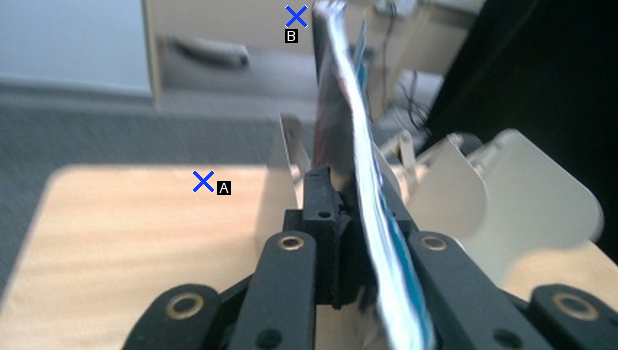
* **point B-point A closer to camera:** Point A.
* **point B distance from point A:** 117 cm.
